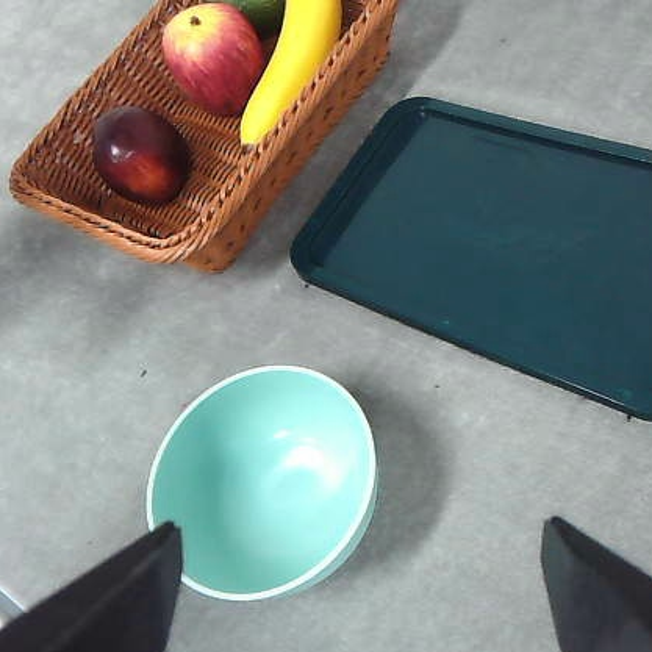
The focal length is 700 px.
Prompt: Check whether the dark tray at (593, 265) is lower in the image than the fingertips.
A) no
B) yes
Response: A) no

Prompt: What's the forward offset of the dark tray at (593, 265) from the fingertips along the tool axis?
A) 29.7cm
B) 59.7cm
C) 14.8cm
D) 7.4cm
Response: A) 29.7cm

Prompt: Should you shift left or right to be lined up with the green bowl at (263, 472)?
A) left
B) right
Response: A) left

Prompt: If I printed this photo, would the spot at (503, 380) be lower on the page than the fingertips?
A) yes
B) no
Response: B) no

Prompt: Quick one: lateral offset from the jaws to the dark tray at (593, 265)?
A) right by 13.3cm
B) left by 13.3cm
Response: A) right by 13.3cm

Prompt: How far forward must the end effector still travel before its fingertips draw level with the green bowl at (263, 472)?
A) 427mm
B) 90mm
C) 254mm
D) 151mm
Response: C) 254mm

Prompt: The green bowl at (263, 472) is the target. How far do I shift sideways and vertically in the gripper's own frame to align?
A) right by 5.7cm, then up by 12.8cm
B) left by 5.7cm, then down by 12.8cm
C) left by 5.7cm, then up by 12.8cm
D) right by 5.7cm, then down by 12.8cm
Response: B) left by 5.7cm, then down by 12.8cm

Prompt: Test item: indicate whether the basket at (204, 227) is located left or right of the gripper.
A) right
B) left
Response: B) left

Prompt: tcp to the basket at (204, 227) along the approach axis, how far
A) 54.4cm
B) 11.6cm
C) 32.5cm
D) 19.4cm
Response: C) 32.5cm

